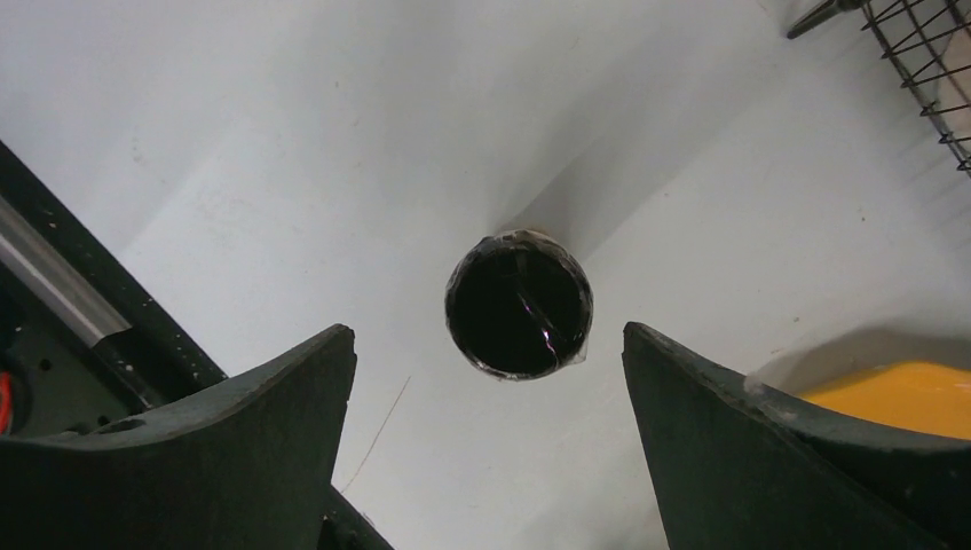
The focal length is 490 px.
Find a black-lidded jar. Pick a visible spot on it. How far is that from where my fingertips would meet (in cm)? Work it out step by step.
Where the fingertips would meet: pixel (487, 333), depth ≈ 14.9 cm
Black-lidded jar: pixel (519, 305), depth ≈ 13.4 cm
Forward = object depth - fingertip depth = 13.4 - 14.9 = -1.5 cm
Right of the fingertips ≈ 0.9 cm
Down from the fingertips ≈ -0.9 cm
Total distance = √(forward² + right² + down²) = √((-1.5)² + 0.9² + (-0.9)²) = 2.0 cm
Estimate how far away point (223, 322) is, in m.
0.250
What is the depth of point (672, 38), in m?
0.220
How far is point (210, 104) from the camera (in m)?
0.235
